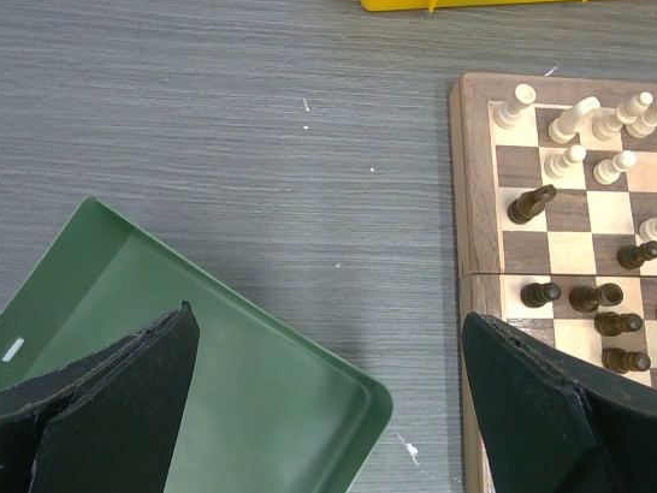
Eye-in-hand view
I'm wondering how far the surface at (377, 229) is from the surface at (536, 402).
(A) 18.4in (B) 9.1in
Answer:
B
I'm wondering how far the surface at (261, 77) is from the surface at (207, 277).
(A) 4.0in (B) 1.6in (C) 6.3in (D) 2.5in
Answer:
C
I'm wondering how far the surface at (601, 287) is from the surface at (86, 310).
(A) 18.5in (B) 12.3in
Answer:
B
Depth ordering question: the surface at (536, 402) in front of the surface at (261, 77) relative to the camera?
(A) No (B) Yes
Answer:
B
Work out how far the surface at (601, 287) is from the camera's viewpoint.
(A) 5.8in (B) 18.7in (C) 10.4in (D) 33.6in
Answer:
C
the camera and the surface at (86, 310) less than 5in apart?
(A) No (B) Yes
Answer:
A
What distance separates the surface at (377, 229) from the camera?
(A) 26.9in (B) 12.7in (C) 6.0in
Answer:
B
Which lies at a shorter distance from the camera: the surface at (207, 277) or the surface at (598, 58)?
(A) the surface at (207, 277) (B) the surface at (598, 58)
Answer:
A
